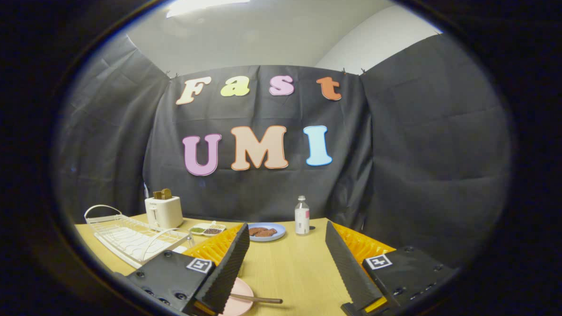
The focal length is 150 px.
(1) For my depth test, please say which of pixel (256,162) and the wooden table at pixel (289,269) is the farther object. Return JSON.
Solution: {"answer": "pixel (256,162)"}
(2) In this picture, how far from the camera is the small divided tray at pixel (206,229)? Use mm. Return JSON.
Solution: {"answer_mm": 562}
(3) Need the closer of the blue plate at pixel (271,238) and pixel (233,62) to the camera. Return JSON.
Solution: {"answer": "blue plate at pixel (271,238)"}
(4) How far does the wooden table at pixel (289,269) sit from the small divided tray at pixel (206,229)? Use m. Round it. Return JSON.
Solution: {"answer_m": 0.45}
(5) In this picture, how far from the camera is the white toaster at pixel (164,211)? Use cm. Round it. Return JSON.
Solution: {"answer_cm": 47}
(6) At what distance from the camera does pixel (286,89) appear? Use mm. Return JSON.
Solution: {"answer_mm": 1066}
